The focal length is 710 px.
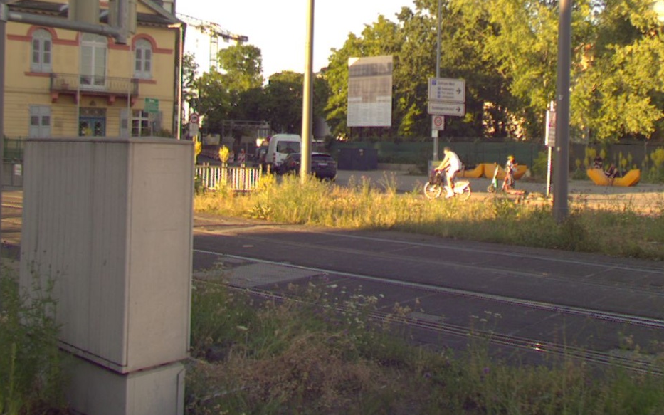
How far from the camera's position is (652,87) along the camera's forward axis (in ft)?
184

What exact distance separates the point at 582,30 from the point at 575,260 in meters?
52.4

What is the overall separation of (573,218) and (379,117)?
50792 millimetres

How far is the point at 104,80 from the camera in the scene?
41532 mm

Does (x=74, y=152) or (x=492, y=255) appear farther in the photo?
(x=492, y=255)

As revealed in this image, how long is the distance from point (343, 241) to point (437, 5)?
57.4m

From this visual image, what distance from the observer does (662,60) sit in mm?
55037

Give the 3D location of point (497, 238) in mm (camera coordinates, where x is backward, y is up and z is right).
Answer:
(-11741, -488, 2728)

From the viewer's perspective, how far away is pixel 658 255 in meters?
10.2

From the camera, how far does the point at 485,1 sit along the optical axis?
59.2 meters

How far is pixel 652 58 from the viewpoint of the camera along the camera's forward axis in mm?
56120

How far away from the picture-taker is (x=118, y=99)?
41.5 m

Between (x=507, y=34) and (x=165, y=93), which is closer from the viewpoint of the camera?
(x=165, y=93)

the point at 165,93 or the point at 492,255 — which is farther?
the point at 165,93

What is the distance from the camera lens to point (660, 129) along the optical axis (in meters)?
66.1

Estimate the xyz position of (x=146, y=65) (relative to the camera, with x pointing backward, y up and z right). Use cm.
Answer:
(-4247, 831, -1110)

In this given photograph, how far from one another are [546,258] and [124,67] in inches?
1428

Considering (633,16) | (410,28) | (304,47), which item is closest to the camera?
(304,47)

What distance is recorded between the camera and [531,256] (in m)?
10.1

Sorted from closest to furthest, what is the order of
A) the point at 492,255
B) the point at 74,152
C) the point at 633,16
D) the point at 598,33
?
1. the point at 74,152
2. the point at 492,255
3. the point at 633,16
4. the point at 598,33

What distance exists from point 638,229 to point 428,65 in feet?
175

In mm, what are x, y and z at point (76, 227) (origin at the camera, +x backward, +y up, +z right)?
(-13203, -334, -4653)

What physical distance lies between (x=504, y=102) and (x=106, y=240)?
2326 inches
